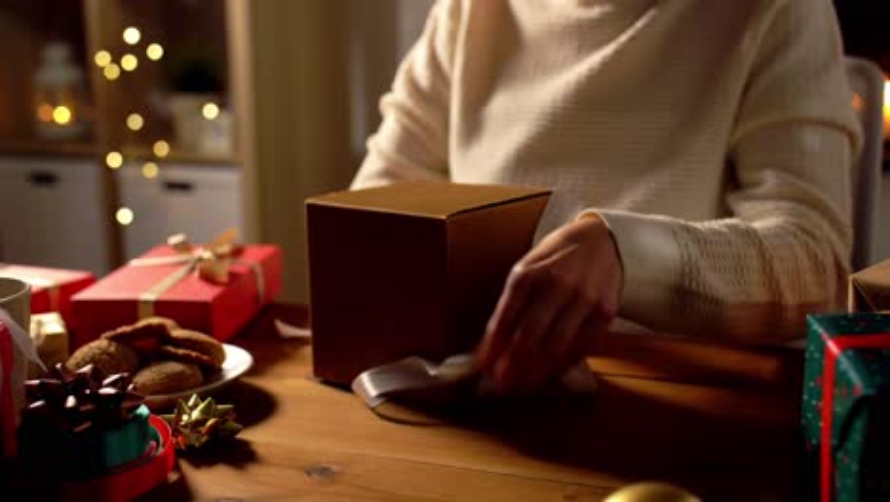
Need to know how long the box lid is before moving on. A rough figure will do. 0.2 metres
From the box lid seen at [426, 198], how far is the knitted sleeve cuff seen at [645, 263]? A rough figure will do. 0.2 metres
